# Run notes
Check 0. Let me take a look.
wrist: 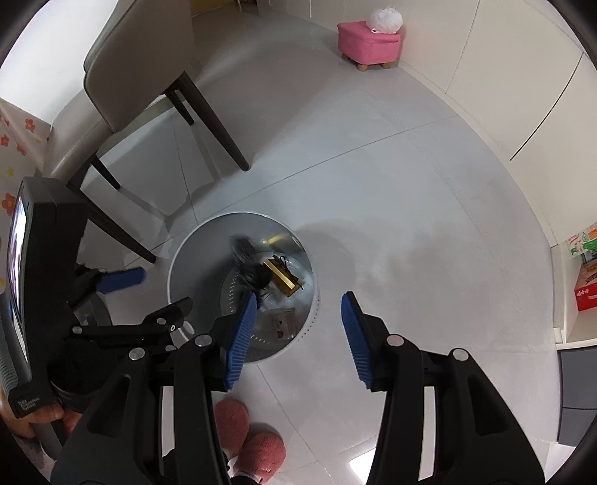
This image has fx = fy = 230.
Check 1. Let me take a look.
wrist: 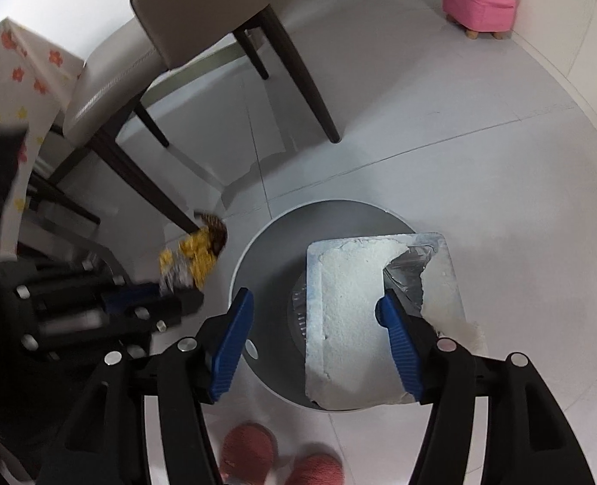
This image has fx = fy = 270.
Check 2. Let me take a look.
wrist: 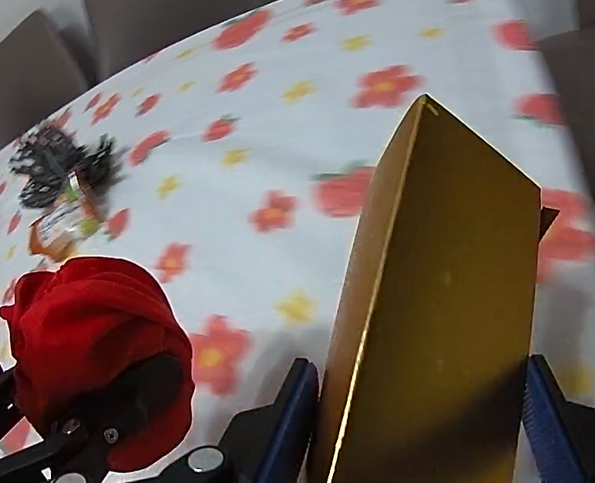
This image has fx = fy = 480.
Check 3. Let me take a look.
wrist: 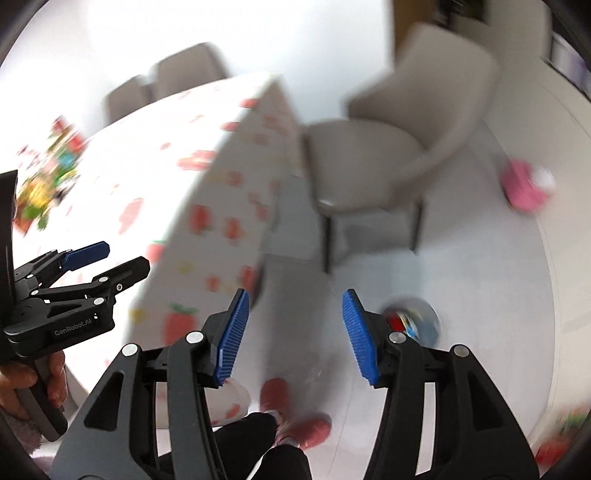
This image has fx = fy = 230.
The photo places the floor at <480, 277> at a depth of 793 millimetres.
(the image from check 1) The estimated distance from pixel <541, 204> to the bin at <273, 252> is 639 millimetres.
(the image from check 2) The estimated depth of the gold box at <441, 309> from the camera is 99 millimetres.
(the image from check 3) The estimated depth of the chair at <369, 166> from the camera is 645 millimetres.
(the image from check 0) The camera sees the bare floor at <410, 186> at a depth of 648 millimetres.
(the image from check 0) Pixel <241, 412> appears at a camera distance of 438 millimetres.
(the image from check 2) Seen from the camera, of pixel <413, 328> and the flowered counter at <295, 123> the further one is the flowered counter at <295, 123>.
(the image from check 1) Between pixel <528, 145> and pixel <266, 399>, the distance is 921 millimetres.
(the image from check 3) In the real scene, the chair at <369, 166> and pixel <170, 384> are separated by 702 millimetres, point to point.
